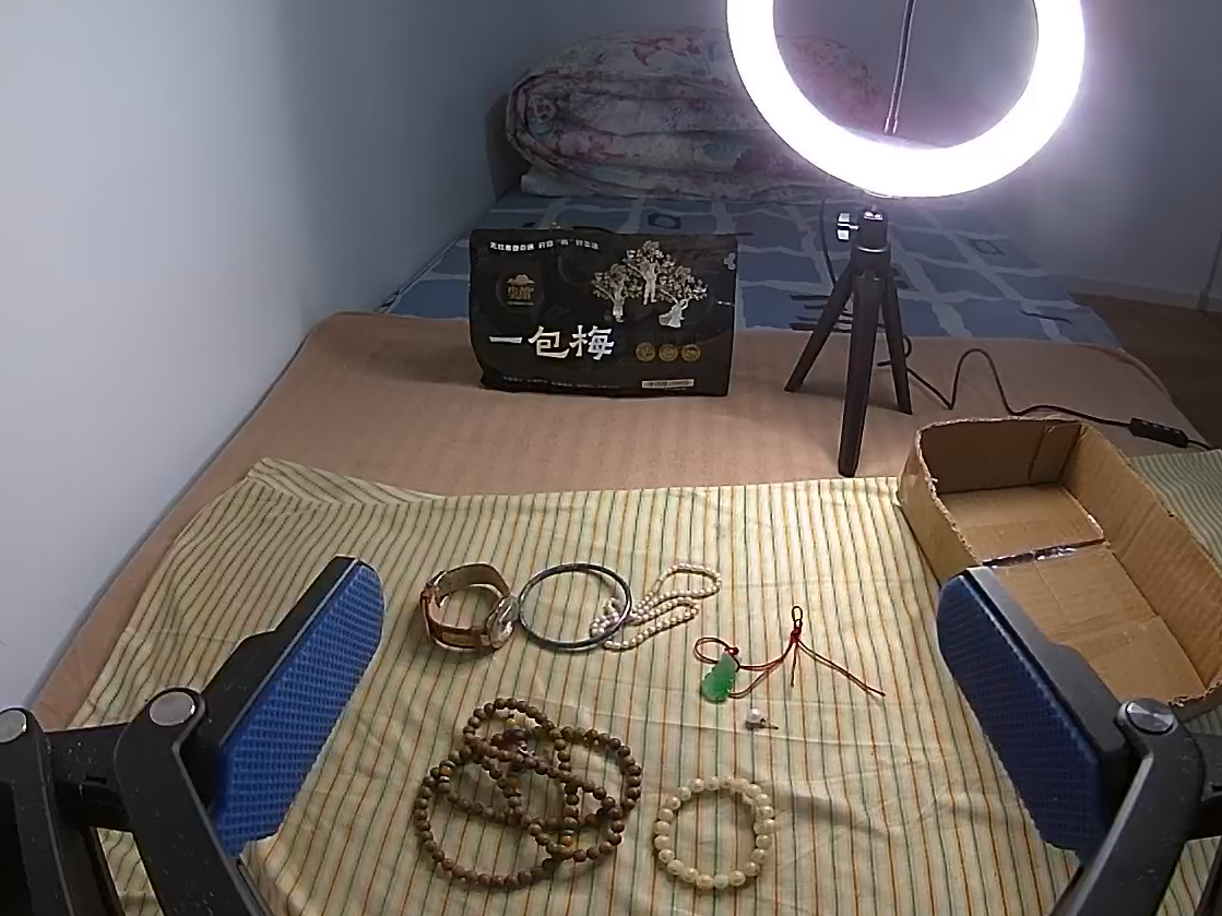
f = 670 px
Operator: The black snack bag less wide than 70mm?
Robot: no
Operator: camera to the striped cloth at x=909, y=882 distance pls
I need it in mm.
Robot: 231mm
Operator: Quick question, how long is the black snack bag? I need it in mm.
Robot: 235mm
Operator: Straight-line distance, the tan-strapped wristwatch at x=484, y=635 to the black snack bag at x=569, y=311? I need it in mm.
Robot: 312mm
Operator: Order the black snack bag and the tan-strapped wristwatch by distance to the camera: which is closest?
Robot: the tan-strapped wristwatch
